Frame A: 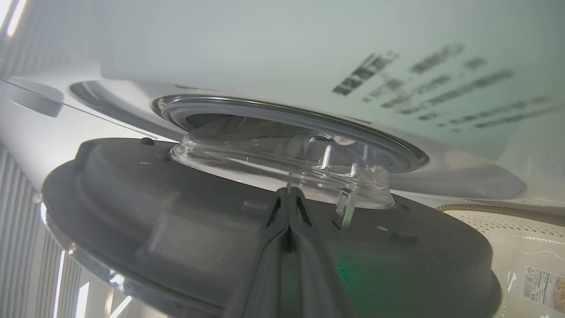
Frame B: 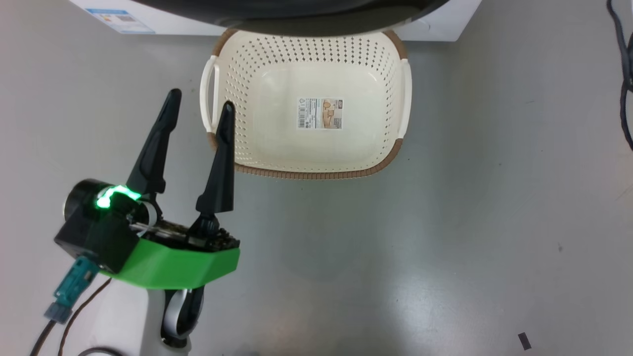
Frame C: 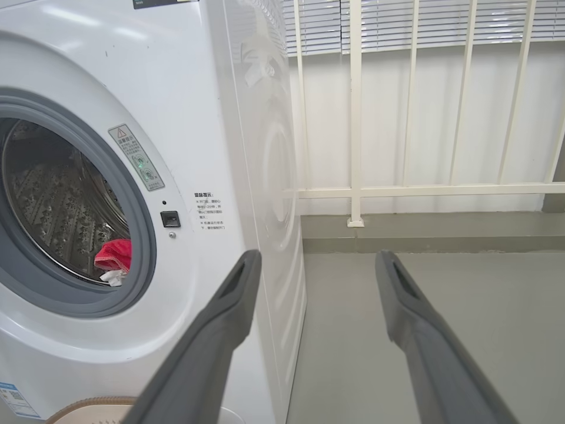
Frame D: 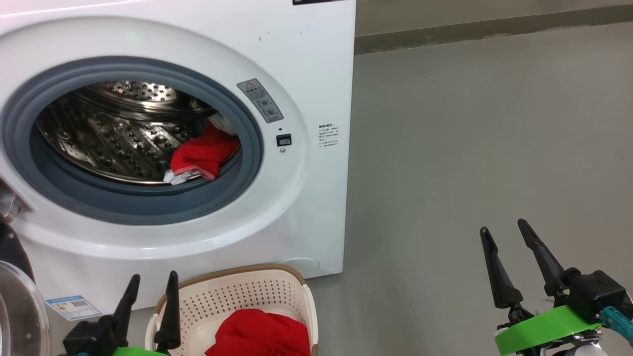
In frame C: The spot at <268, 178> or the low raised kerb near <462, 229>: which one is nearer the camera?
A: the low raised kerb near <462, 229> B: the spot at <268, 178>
B
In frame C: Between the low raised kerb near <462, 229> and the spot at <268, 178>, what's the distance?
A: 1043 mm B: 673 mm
A
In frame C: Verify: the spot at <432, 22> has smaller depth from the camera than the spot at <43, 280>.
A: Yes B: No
B
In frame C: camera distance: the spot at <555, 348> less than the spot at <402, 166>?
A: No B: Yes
B
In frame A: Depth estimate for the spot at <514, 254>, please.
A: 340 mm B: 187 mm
A
